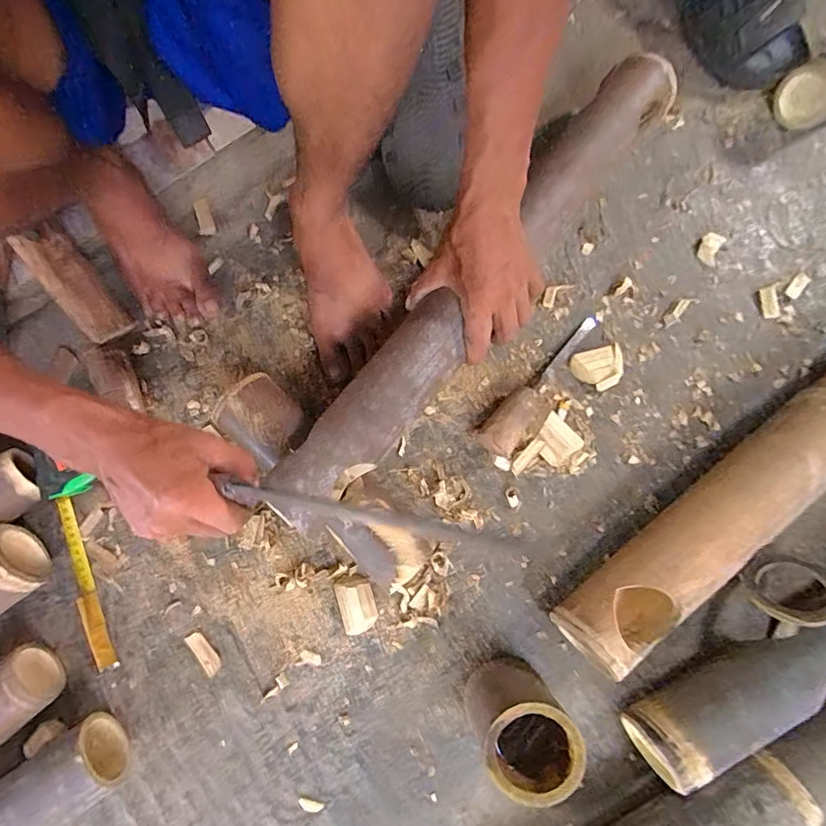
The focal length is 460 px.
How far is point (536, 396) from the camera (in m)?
0.527
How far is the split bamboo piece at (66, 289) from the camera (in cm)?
52.5
